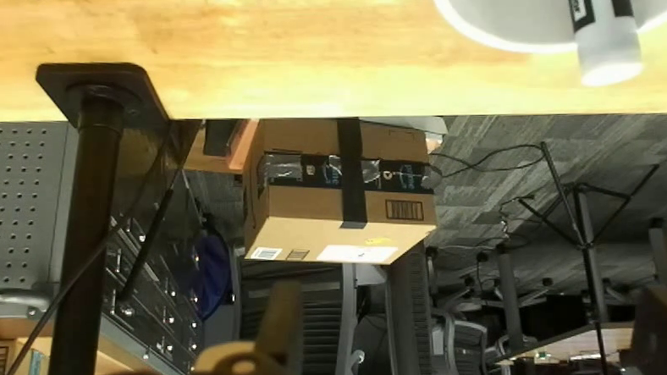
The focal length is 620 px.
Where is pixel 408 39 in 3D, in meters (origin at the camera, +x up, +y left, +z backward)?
(0.100, -0.051, -0.425)

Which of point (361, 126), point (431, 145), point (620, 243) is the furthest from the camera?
point (620, 243)

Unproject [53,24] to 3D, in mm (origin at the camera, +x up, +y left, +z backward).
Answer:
(103, 177, -405)

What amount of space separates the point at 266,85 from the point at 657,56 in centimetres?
28.6

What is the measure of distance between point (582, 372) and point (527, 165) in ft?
6.78

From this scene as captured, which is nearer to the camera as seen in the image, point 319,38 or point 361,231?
point 319,38

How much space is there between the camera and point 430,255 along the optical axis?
12.762ft

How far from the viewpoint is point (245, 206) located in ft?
4.34

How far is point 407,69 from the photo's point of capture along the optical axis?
459mm

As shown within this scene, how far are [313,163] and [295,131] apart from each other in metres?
0.07

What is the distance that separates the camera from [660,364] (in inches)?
5.56

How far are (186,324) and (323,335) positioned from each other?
555mm

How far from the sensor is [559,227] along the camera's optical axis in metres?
3.39

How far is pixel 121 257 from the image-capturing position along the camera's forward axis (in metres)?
1.32

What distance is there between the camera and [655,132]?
8.075 feet

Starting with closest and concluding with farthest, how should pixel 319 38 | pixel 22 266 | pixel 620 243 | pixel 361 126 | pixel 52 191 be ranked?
1. pixel 319 38
2. pixel 22 266
3. pixel 52 191
4. pixel 361 126
5. pixel 620 243

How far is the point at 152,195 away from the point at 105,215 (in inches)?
47.94

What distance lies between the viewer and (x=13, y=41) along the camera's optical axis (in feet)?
1.39

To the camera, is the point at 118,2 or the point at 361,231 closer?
the point at 118,2

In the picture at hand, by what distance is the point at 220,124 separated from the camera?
134.6 centimetres

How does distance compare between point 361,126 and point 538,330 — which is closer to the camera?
point 361,126

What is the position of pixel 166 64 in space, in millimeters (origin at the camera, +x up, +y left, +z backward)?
(86, 118, -448)

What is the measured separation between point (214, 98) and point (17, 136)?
0.80m
